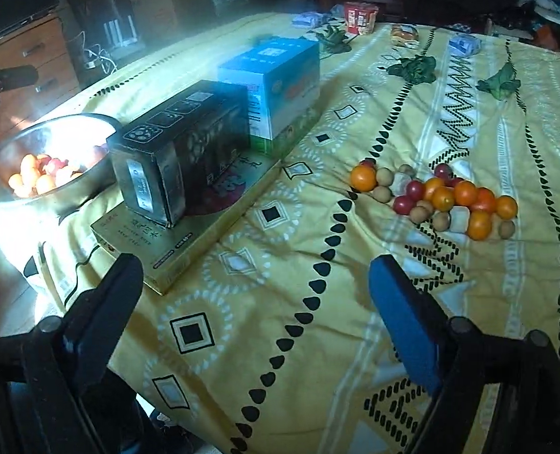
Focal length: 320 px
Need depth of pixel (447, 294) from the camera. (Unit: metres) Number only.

0.284

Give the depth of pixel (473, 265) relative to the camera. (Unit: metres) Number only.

0.308

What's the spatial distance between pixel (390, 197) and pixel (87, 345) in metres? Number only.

0.395

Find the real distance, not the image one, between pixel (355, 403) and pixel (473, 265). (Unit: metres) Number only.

0.204

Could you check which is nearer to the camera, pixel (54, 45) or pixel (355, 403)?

pixel (355, 403)

